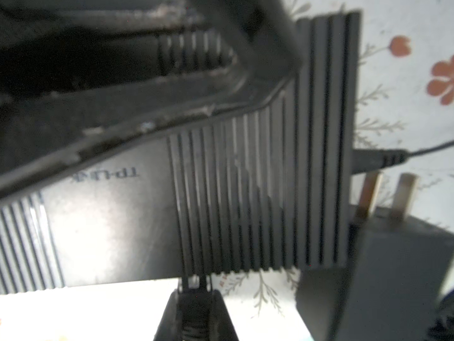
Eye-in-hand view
<question>Which direction, right or left as seen in the image, should the power adapter at 380,285 be nudged to get it farther from the plug at 194,285? Answer in JSON.</question>
<answer>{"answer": "right"}</answer>
<question>If the arm must stay on the far side of the plug at 194,285 from the power adapter at 380,285, which side of the plug at 194,285 should it be on, left or right? Answer in JSON.</question>
<answer>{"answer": "left"}</answer>
